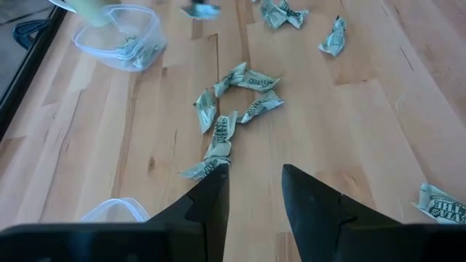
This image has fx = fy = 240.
[request] In the direction the gripper is pointing, how far off is the candy wrapper seen at (x=332, y=46)?
[reply] About 0.195 m, forward only.
[request] In the image, to point at the candy wrapper seen at (x=332, y=46), up or down for the end effector?
[reply] Go up to aim at the candy wrapper seen at (x=332, y=46).
[request] where's the green packet seen at (x=439, y=206) from the tool tip, lateral vertical and depth
[reply] Travel 0.142 m to the right, 0.055 m down and 0.049 m forward.
[request] Before grasping the candy wrapper seen at (x=332, y=46), should you move the gripper right?
[reply] Yes.
